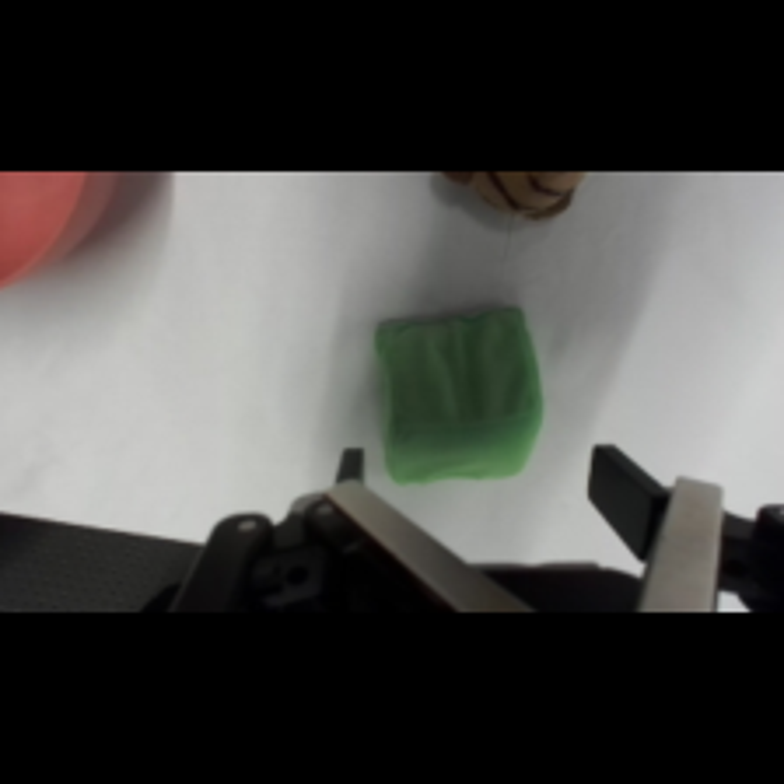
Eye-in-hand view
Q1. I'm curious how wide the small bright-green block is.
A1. 8.0 centimeters.

